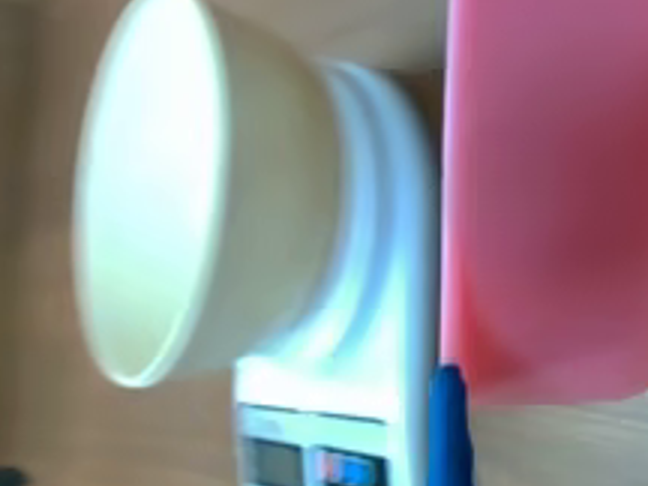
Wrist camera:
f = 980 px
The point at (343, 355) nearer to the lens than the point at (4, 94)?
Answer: Yes.
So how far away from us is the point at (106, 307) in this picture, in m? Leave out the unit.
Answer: 0.474
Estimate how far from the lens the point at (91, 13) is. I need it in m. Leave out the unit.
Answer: 0.912
